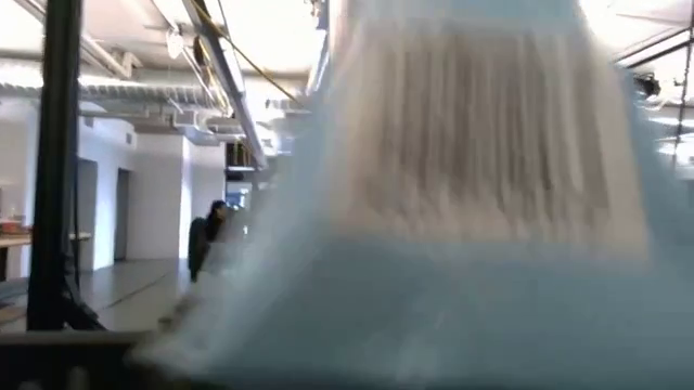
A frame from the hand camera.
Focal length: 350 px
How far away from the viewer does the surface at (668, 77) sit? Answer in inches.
108.4 inches.

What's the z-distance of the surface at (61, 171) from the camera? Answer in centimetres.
50.3 centimetres.

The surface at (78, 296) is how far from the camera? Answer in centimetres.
52.8 centimetres.

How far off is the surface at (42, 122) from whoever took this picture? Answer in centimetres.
49.3 centimetres.

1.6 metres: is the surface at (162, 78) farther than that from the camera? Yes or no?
Yes.

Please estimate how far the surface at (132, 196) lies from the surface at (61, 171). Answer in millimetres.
4727 millimetres.

